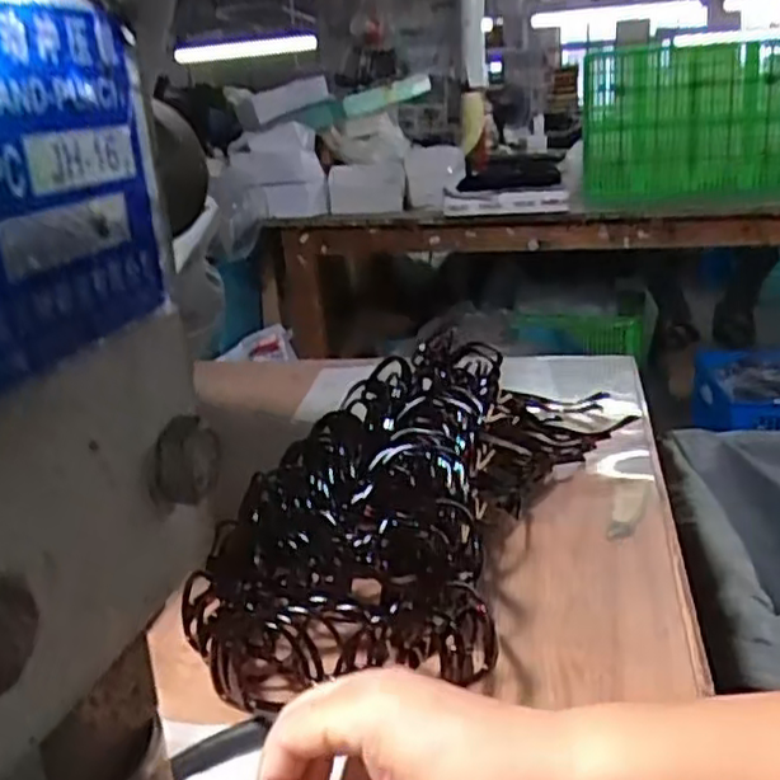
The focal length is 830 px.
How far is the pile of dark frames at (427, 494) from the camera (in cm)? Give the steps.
Edge pixels: (485, 342), (272, 712)
Actual span ≈ 31.4 cm
Apparent span = sqrt((485 - 272)^2 + (712 - 342)^2) = 427 px
Depth = focal length * actual span / apparent span = 830 * 31.4 / 427 = 61.0 cm
